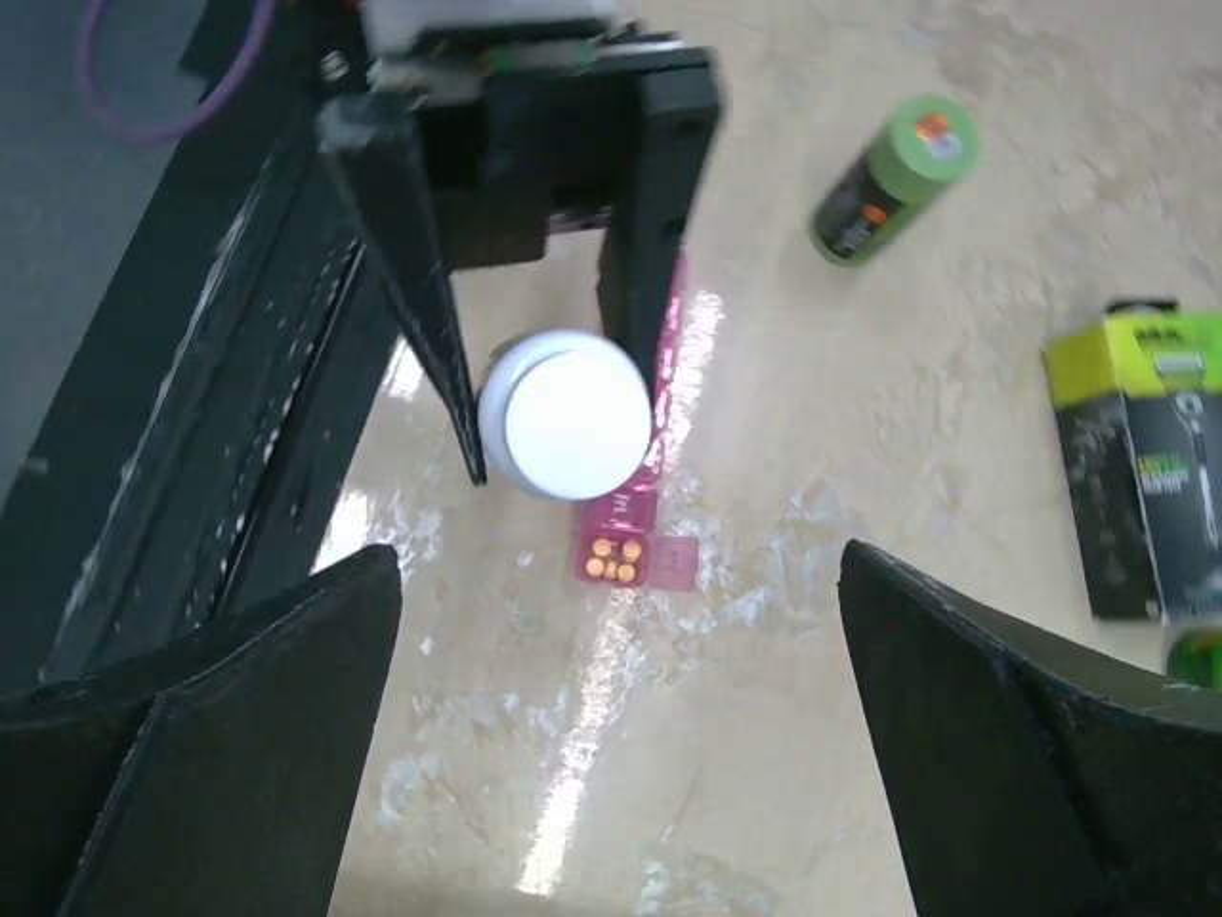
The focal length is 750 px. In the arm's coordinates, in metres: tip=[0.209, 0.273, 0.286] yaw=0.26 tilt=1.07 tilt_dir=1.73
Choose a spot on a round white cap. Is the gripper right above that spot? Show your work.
Round white cap: pixel (579, 419)
Where the gripper would land: (537, 590)
Offset right in the image ≈ -0.004 m
Offset up in the image ≈ 0.038 m
Image right, in the arm's axes = (cos(yaw), sin(yaw)) = (cos(0.26), sin(0.26)) = (0.966, 0.257)
Image up, in the arm's axes = (-sin(yaw), cos(yaw)) = (-0.257, 0.966)
Move = offset right × image right + offset up × image up = -0.004 × (0.966, 0.257) + 0.038 × (-0.257, 0.966) = (-0.014, 0.036) m
Goal = tip + move = (0.209, 0.273) + (-0.014, 0.036) = (0.195, 0.309) m
Length of the move = √((-0.014)² + 0.036²) = 0.039 m
Lined up (within 0.02 m)? 0.039 ≥ 0.02, so no
